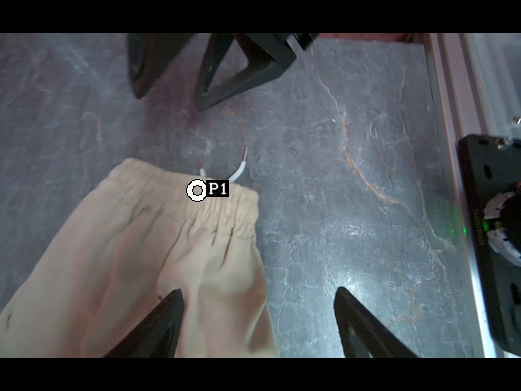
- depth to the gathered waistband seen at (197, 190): 169 mm.
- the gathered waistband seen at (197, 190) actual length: 144 mm.
